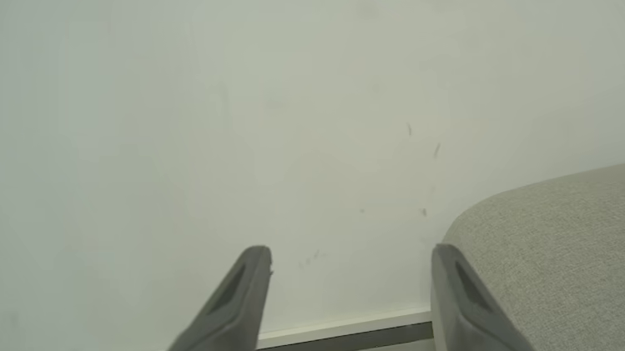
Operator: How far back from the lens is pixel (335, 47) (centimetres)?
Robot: 51.3 cm.
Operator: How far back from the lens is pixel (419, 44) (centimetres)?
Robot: 49.8 cm.
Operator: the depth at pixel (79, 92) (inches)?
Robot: 22.8 in.
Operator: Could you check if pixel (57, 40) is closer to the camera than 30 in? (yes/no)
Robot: Yes.
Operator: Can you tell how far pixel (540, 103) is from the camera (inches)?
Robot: 19.7 in.
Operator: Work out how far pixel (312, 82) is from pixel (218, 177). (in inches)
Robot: 7.5 in.
